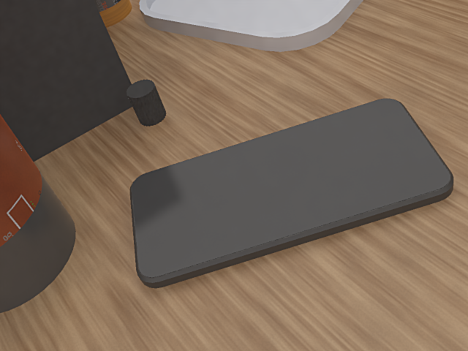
Work out whether the cap near (146, 102) or the phone near (283, 191) is the more distant one.
The cap lies farther out.
Work out whether the point at (7, 43) or the point at (238, 234) is the more distant one.
The point at (7, 43) lies farther out.
Work out whether the point at (187, 227) or the point at (69, 72) is the more distant one.
The point at (69, 72) lies farther out.
I need to know: is the point at (28, 16) over 20 centimetres from the camera? Answer yes or no.
Yes.
Is the point at (411, 140) less than 60 centimetres away from where the picture was taken? Answer yes or no.
Yes.
